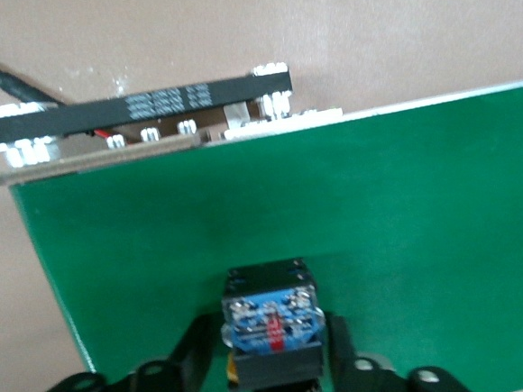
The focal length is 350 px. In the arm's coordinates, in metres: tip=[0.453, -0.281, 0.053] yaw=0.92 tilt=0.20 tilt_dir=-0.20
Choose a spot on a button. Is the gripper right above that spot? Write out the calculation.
Button: pixel (276, 340)
Spot straight below the gripper: (269, 335)
Gap right in the image ≈ 0.002 m
Gap up in the image ≈ 0.023 m
Image right, in the arm's axes = (cos(yaw), sin(yaw)) = (cos(0.92), sin(0.92)) = (0.606, 0.796)
Image up, in the arm's axes = (-sin(yaw), cos(yaw)) = (-0.796, 0.606)
Move = gap right · image right + gap up · image up = 0.002 · (0.606, 0.796) + 0.023 · (-0.796, 0.606) = (-0.017, 0.016) m
Target = tip + move = (0.453, -0.281) + (-0.017, 0.016) = (0.436, -0.265) m
Length of the move = √((-0.017)² + 0.016²) = 0.023 m
Lined up (within 0.02 m)? 0.023 ≥ 0.02, so no
